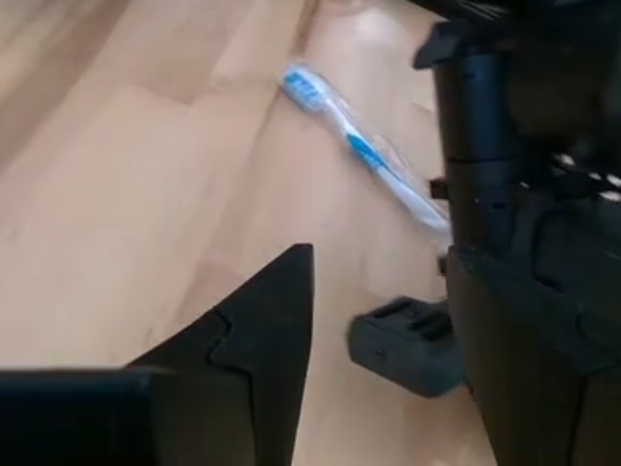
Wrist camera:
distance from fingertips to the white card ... No white card in view.
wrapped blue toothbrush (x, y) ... (357, 143)
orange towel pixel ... Not in this picture.
